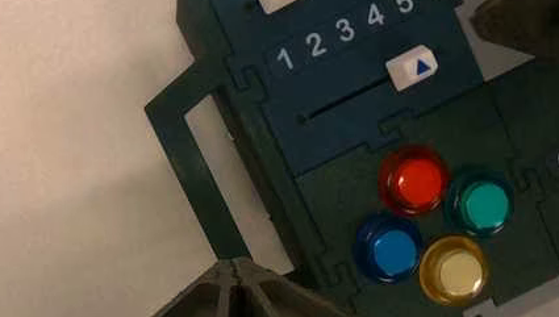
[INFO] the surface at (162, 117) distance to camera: 25 centimetres
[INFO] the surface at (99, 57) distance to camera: 33 centimetres
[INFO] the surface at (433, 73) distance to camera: 27 centimetres
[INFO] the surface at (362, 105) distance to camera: 27 centimetres
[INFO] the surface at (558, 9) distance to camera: 23 centimetres
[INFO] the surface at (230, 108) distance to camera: 26 centimetres
